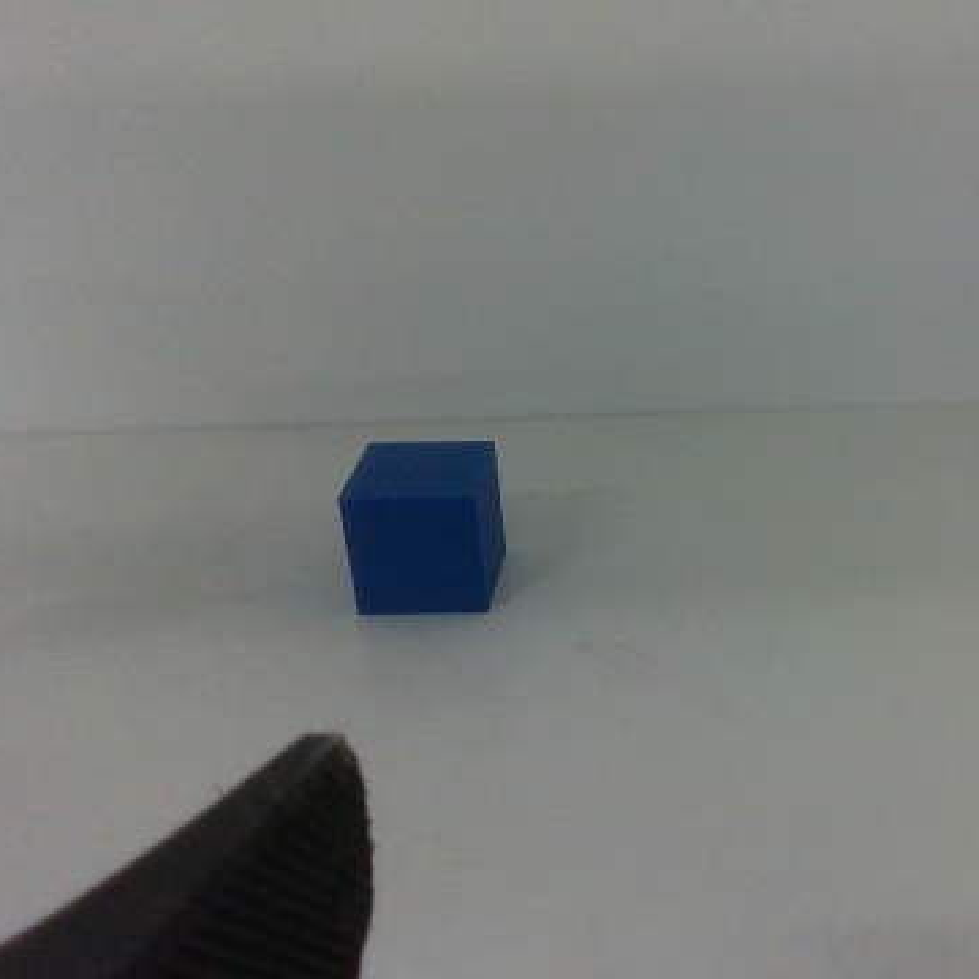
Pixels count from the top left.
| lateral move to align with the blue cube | 4.0 in left |
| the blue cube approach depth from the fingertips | 12.8 in |
